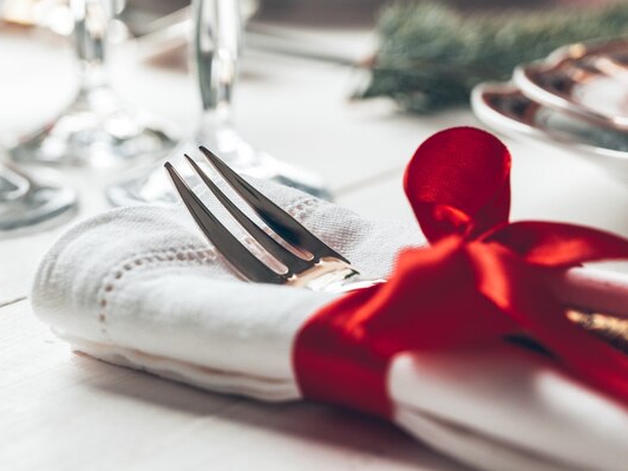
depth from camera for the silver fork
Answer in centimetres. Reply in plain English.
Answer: 46.9 centimeters or so.
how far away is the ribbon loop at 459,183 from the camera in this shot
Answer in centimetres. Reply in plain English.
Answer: 46.3 centimeters, roughly.
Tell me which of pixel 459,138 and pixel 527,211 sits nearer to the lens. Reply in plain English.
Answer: Pixel 459,138 sits closer.
